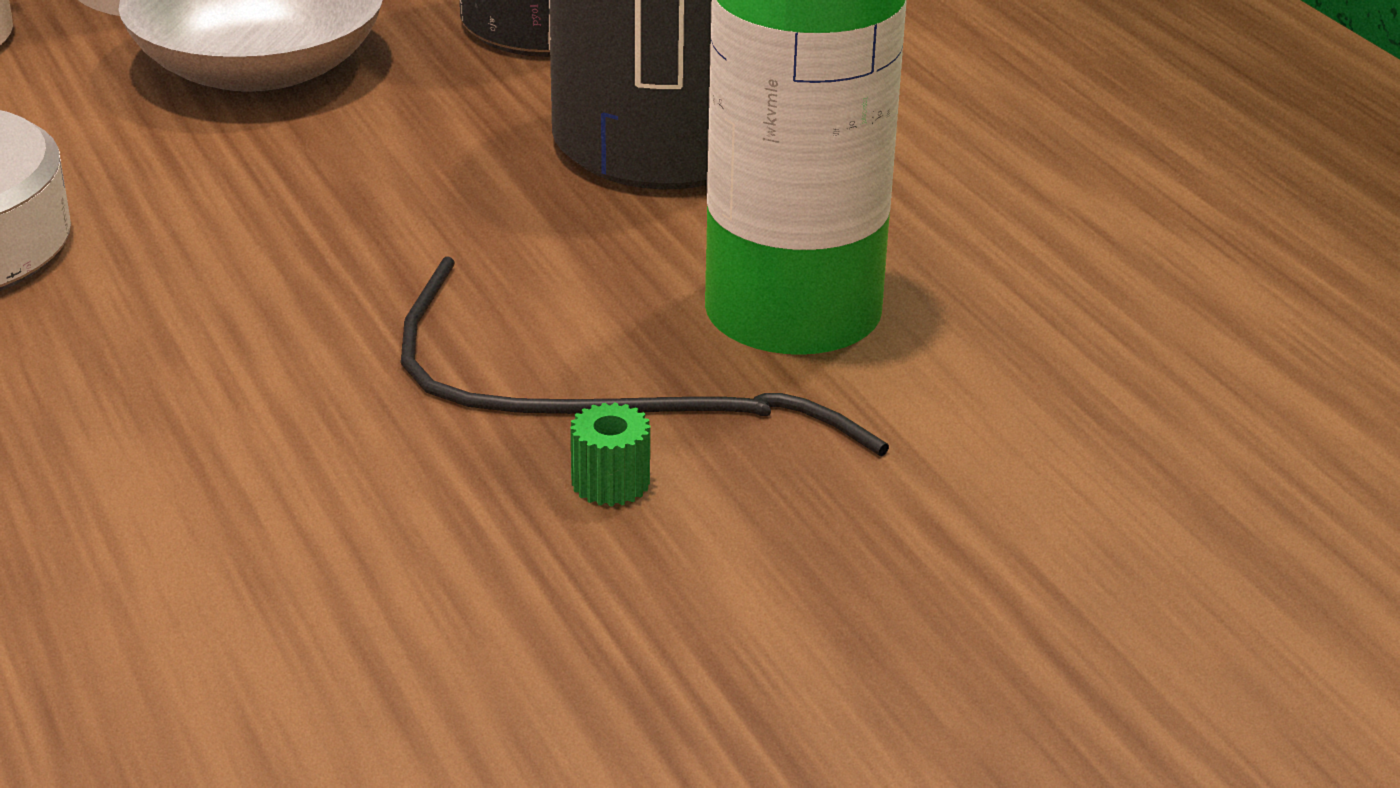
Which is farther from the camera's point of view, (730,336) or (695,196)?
(695,196)

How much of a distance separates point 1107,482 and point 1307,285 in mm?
144

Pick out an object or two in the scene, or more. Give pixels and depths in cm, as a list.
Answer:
- bowl (249,36): 90.6 cm

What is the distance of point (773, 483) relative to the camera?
67.1 centimetres

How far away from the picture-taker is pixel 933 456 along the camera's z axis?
2.242 ft

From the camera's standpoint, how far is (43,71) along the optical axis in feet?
2.906

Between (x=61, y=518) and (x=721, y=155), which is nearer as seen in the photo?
(x=61, y=518)

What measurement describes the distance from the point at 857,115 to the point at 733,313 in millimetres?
84

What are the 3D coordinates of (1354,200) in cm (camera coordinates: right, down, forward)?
(24.1, -7.1, 82.0)

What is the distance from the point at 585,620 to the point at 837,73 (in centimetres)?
18.4

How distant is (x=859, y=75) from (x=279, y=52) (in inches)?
10.47

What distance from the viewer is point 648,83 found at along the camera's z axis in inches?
30.96

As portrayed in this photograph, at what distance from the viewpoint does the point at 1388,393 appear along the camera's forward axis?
2.350 feet

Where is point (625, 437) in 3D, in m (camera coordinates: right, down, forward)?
(-0.022, 0.013, 0.653)

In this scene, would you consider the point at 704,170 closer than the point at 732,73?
No

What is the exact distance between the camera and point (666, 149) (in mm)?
801

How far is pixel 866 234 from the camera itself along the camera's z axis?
71.2 centimetres

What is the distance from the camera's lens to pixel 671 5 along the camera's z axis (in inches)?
30.27
